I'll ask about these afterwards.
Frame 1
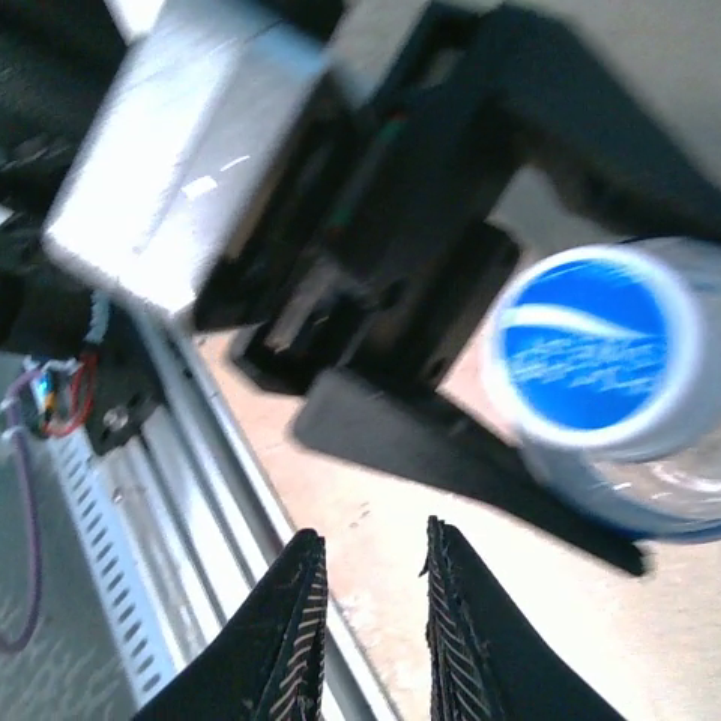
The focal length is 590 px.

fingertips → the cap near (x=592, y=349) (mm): 47
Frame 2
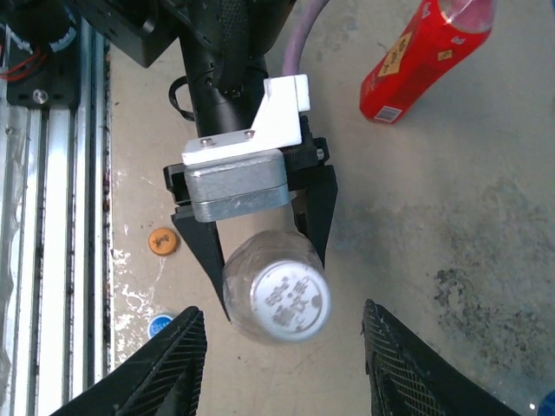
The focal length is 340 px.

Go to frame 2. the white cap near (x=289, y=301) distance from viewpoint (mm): 127
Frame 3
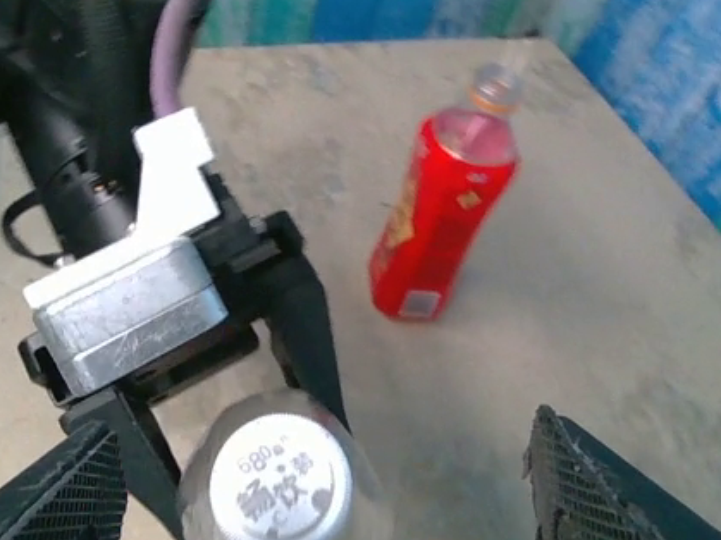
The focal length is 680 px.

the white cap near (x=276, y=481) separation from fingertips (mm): 48
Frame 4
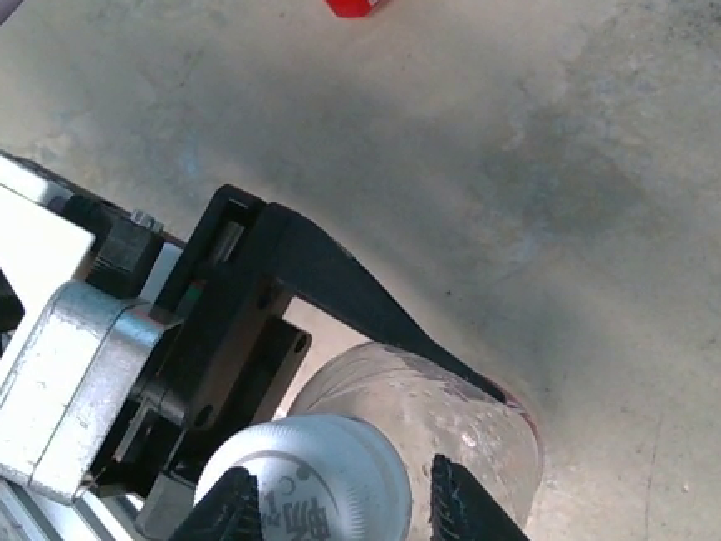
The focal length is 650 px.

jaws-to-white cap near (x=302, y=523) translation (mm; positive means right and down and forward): [-7, 8, 3]
